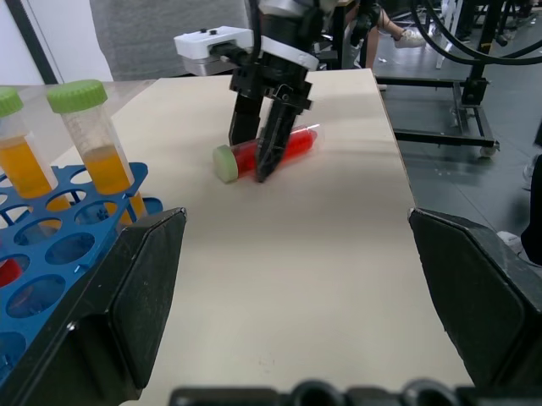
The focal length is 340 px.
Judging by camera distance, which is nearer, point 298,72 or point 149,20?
point 298,72

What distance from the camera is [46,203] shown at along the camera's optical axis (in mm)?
246

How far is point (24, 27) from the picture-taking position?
1.099 m

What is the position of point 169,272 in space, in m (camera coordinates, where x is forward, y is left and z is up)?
(0.086, 0.026, -0.018)

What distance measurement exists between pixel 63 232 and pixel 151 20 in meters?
0.692

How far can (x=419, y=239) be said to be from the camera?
9.6cm

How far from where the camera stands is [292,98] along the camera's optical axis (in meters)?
0.279

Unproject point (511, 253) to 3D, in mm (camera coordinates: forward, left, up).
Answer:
(68, -50, -10)

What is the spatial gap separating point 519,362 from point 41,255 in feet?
0.735

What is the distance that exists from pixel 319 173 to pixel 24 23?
1289 millimetres

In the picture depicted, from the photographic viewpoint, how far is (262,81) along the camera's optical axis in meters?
0.279

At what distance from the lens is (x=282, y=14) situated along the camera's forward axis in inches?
9.99

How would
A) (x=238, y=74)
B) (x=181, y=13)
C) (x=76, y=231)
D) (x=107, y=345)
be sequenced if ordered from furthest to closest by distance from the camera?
1. (x=181, y=13)
2. (x=238, y=74)
3. (x=76, y=231)
4. (x=107, y=345)

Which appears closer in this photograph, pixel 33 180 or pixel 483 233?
pixel 483 233

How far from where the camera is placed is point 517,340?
61 millimetres

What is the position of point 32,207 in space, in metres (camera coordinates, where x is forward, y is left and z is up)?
(0.243, 0.175, -0.002)

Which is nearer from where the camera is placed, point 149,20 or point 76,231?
point 76,231

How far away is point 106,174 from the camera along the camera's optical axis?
0.796 ft

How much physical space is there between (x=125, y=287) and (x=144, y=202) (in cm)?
25.0

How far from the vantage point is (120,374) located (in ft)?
0.213

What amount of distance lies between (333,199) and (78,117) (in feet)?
0.670

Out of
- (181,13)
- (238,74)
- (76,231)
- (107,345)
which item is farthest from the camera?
(181,13)

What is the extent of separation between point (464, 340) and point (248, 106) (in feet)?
0.973
